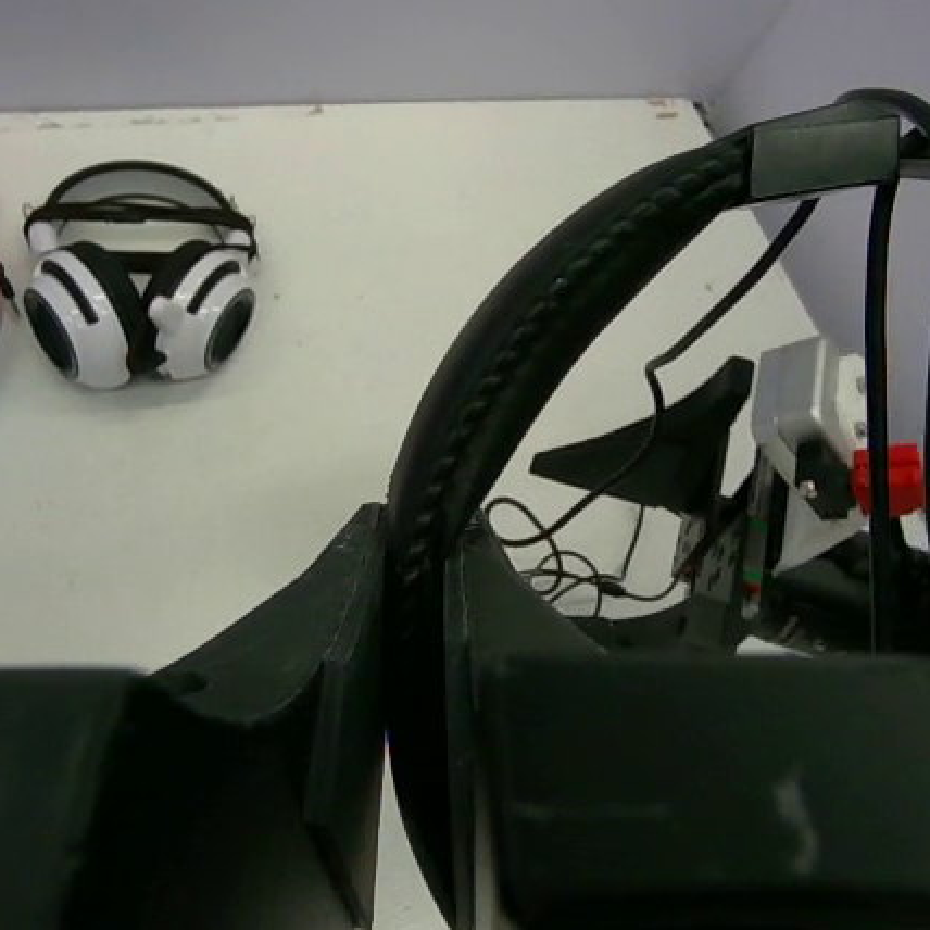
Would someone who claims the headphones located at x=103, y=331 lies right of the image centre be mistaken?
[a] yes [b] no
a
Which side edge of the image, right or left, would the headphones reach if pushed sideways along the longest route out?
[a] right [b] left
a
